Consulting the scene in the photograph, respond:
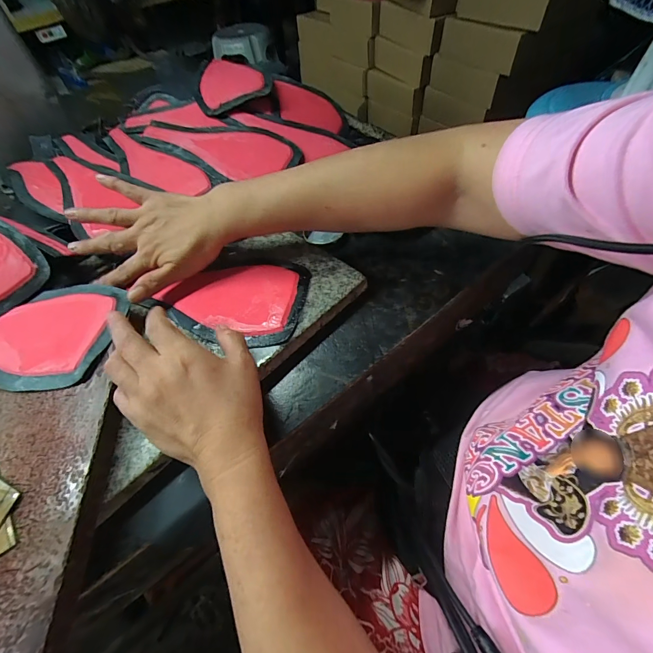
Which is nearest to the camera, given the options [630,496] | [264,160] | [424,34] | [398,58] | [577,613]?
[577,613]

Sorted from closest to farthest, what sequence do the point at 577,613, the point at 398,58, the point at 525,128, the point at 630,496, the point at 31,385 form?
1. the point at 577,613
2. the point at 630,496
3. the point at 525,128
4. the point at 31,385
5. the point at 398,58

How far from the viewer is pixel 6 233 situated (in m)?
0.336

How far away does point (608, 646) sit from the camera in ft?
0.469

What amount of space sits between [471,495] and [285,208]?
0.282 meters

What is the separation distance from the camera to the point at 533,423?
283 millimetres

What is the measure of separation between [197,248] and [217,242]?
0.067 feet

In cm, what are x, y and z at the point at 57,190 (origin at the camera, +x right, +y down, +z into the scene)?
(-32.2, -16.2, 40.6)

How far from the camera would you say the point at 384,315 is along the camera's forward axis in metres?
0.337

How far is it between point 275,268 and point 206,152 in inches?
9.19

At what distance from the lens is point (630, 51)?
0.691 metres

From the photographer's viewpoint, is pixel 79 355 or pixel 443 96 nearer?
pixel 79 355

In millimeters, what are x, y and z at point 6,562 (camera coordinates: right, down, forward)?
(-190, 140, 201)

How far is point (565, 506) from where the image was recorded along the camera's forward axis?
226mm

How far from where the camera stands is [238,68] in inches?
20.96

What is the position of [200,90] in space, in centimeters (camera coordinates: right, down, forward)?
(-18.5, -34.8, 50.0)

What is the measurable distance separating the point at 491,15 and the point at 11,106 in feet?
2.953

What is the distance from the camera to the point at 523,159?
0.230 m

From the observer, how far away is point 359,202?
0.957 ft

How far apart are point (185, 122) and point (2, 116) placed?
273mm

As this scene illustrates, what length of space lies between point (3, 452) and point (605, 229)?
433 millimetres

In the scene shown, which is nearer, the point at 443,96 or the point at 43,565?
the point at 43,565
